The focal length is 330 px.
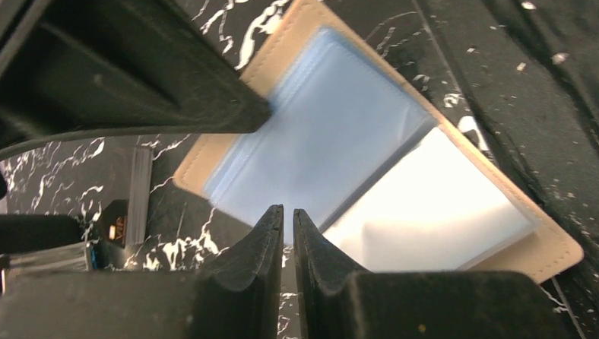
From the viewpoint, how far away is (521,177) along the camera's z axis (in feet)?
0.477

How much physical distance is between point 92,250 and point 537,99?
1.290 ft

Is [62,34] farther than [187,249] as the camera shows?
No

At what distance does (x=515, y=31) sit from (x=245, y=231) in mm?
184

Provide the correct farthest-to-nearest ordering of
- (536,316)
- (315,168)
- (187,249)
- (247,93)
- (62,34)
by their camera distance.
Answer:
(187,249) > (315,168) > (247,93) > (62,34) > (536,316)

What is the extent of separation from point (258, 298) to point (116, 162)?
0.280 meters

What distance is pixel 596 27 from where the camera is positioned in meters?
0.127

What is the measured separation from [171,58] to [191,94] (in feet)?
0.046

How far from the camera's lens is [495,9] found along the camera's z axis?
0.151 metres

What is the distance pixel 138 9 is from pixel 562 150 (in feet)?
0.544

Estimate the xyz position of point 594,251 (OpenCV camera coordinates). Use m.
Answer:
(0.116, 0.032, 0.129)

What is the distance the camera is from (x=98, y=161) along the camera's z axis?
36.1 centimetres

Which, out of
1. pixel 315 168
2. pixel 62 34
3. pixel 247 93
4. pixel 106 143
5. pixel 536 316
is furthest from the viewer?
pixel 106 143

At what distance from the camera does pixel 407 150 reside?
14.9 centimetres

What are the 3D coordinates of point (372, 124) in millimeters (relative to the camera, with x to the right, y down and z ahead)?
(32, -20, 145)

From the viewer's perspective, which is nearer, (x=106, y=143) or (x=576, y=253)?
(x=576, y=253)

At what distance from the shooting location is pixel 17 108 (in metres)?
0.107

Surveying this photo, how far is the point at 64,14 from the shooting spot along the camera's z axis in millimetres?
99

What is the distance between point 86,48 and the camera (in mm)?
101

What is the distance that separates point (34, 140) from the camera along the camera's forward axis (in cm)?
11.1

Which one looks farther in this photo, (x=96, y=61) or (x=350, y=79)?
(x=350, y=79)

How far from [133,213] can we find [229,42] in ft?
0.550

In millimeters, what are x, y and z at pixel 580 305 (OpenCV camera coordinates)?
(112, 54, 131)
